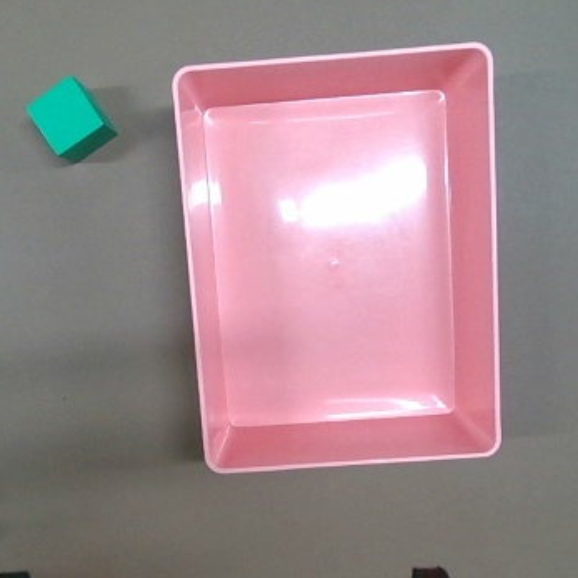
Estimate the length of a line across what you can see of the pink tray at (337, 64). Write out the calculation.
Real size ~ 32.6 cm
Edge pixels: (330, 55), (359, 464)
Apparent size = sqrt((359 - 330)**2 + (464 - 55)**2) = 410 px
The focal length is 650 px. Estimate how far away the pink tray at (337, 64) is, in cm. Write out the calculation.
Depth = focal length * real size / apparent size = 650 * 32.6 / 410 = 51.7 cm
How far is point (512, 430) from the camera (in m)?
0.619
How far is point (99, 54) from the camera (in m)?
0.576
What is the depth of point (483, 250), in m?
0.518
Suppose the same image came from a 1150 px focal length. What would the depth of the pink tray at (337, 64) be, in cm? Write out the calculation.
Depth = focal length * real size / apparent size = 1150 * 32.6 / 410 = 91.4 cm
